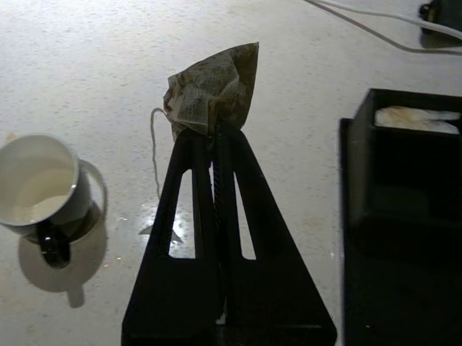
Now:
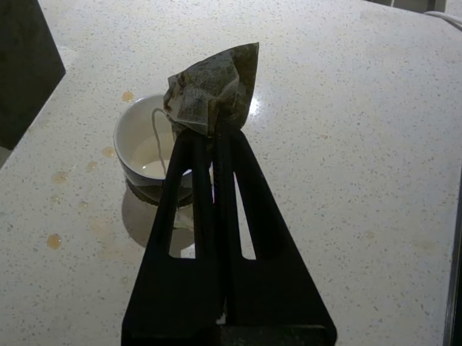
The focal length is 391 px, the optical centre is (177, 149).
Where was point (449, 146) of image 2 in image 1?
[324, 121]
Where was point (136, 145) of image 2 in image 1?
[13, 190]
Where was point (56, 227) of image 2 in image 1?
out of view
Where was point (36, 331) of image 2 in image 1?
out of view
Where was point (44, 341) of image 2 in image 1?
out of view
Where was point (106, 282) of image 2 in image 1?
[11, 336]
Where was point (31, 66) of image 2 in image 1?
out of view
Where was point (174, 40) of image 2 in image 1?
[50, 72]
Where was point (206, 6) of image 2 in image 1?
[78, 31]
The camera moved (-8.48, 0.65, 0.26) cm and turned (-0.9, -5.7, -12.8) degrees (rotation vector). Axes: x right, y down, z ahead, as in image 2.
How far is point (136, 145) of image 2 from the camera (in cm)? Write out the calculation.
Same point in image 1: (13, 190)
Lens distortion: small
With the camera's turn undone = (13, 190) rotated by (0.9, 5.7, 12.8) degrees = (53, 151)
Parallax in x = 53 − 136 = -83 px
Pixels from centre = 53 − 177 = -124 px
Depth = (focal length × move right − pixels from centre × move ahead) ÷ parallax = (391 × (-8.48) − (-124) × 0.26) ÷ (-83) = (-3315.68 − (-32.24)) ÷ (-83) = -3283.44 ÷ (-83) = 39.6 cm
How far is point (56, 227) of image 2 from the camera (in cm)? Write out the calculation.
Same point in image 1: out of view, so can't triangulate
Depth ≈ 41.3 cm
